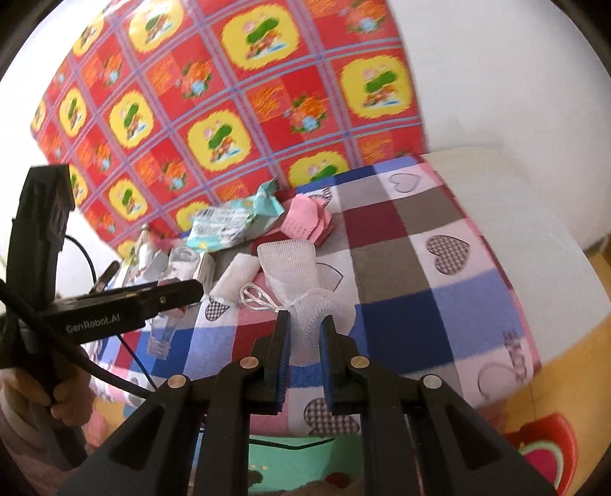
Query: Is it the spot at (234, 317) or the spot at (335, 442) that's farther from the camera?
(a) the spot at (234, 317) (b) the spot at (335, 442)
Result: (a)
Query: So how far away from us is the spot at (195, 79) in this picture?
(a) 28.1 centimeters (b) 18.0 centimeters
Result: (a)
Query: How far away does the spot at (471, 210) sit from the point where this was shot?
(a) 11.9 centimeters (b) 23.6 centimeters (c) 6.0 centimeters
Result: (b)
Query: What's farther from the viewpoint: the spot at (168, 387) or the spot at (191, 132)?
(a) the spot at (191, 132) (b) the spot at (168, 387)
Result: (a)
